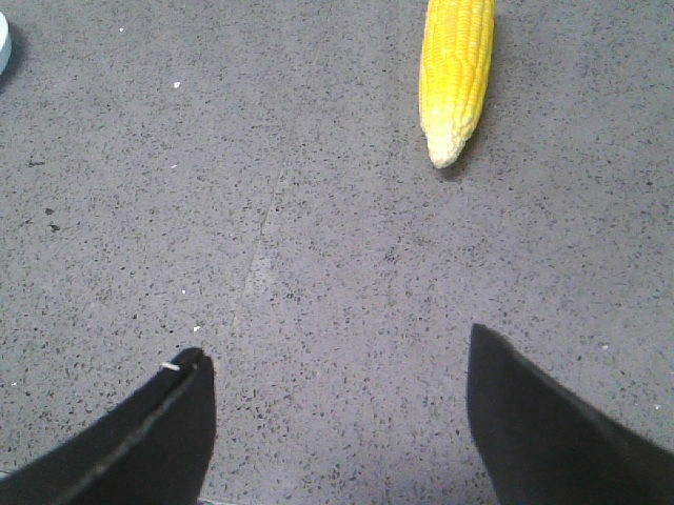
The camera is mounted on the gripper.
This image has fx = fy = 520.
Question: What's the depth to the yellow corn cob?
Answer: 356 mm

